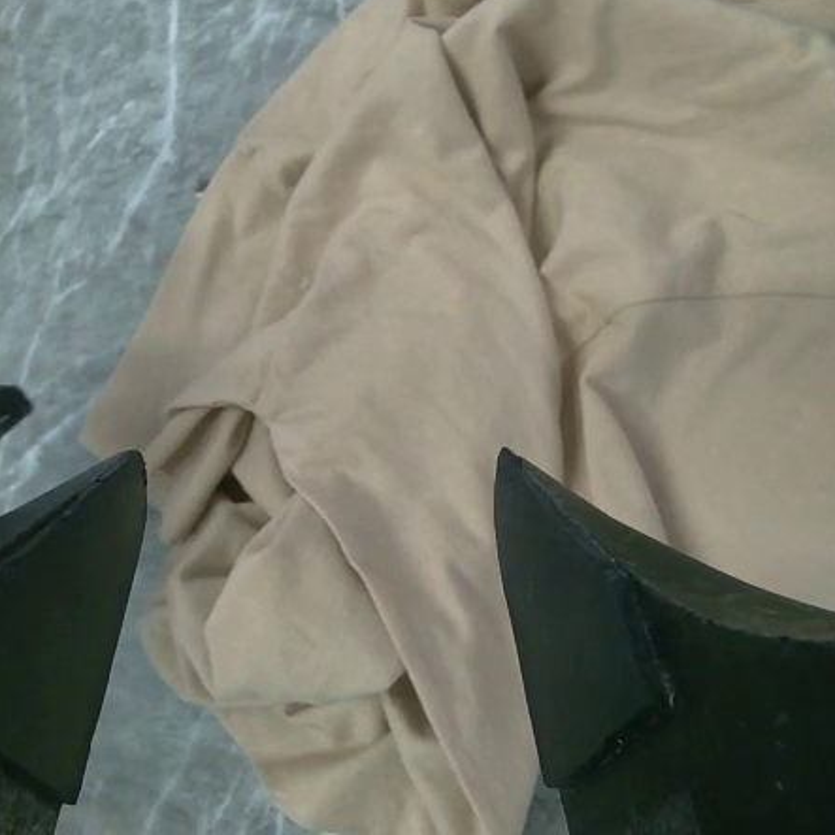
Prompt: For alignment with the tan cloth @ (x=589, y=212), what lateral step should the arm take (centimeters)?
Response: 10.2 centimeters right.

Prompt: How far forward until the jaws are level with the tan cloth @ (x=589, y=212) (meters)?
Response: About 0.160 meters.

